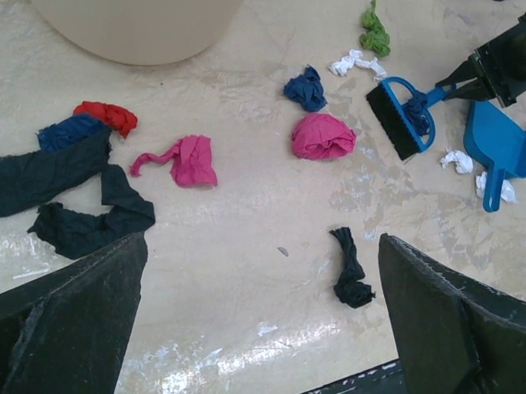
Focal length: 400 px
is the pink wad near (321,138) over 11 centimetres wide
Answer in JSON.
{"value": false}

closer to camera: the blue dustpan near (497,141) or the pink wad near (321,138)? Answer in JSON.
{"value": "pink wad"}

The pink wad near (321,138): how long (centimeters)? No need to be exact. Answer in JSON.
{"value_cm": 7}

